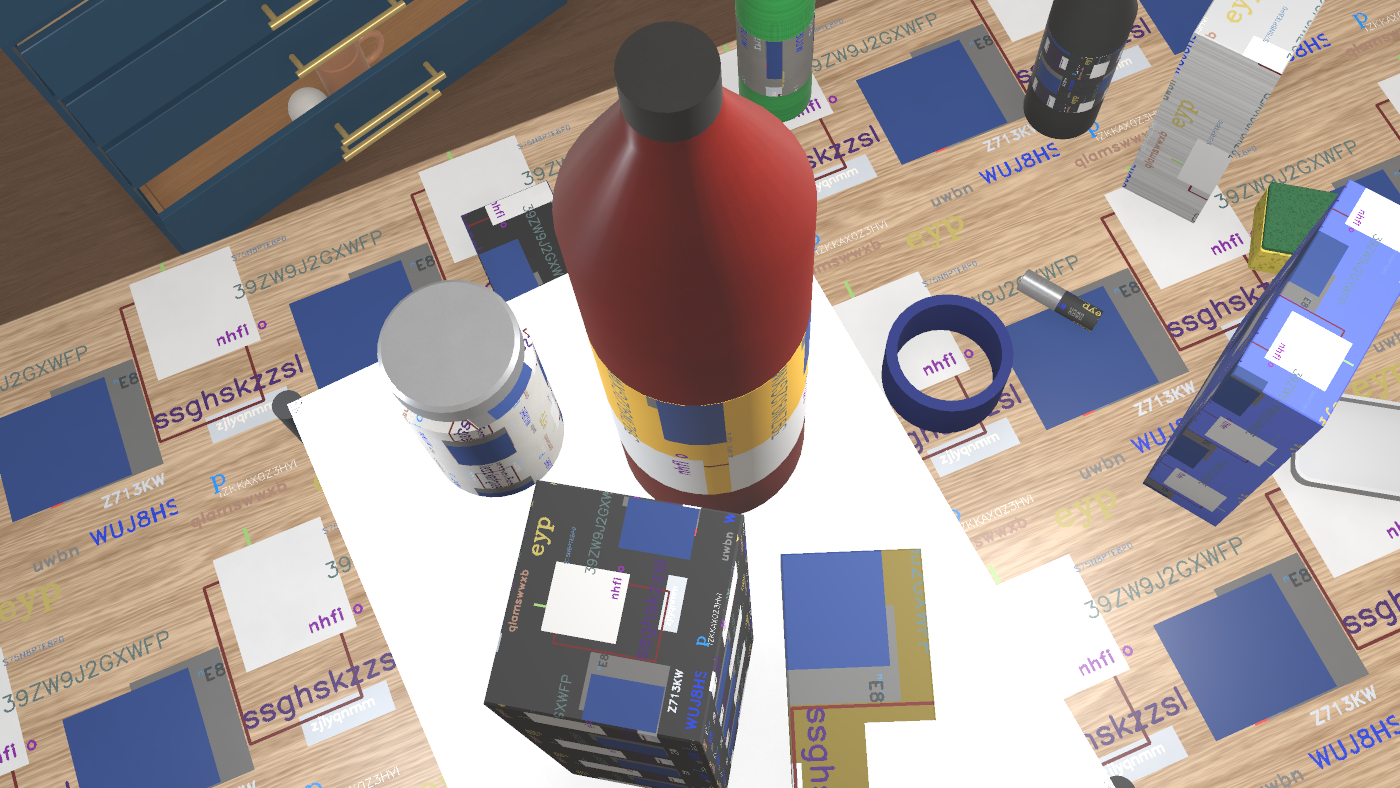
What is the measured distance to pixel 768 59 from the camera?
108.9 centimetres

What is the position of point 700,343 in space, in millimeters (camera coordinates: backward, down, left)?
(-476, -17, 0)

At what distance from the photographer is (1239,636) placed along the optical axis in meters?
1.009

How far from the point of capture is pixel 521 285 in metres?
1.103

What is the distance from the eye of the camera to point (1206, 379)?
106.9cm

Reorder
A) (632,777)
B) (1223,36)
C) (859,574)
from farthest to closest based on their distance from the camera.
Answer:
(1223,36) → (859,574) → (632,777)

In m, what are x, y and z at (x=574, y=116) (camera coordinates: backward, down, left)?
(-1.185, -0.230, 0.104)

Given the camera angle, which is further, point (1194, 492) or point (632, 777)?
point (1194, 492)

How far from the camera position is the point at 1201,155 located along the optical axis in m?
1.045

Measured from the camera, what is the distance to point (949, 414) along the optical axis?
1034mm

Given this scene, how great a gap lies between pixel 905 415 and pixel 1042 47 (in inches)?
11.75

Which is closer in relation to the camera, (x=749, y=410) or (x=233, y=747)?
(x=749, y=410)

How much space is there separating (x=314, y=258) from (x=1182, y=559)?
0.707 metres

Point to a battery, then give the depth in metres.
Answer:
(1059, 300), 1.087 metres

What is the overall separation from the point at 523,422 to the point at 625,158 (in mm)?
214

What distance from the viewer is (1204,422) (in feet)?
3.001

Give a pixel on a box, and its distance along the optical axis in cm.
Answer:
[1216,99], 98.4 cm

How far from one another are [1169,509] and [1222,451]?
0.394ft

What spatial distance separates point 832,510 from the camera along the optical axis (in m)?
0.674
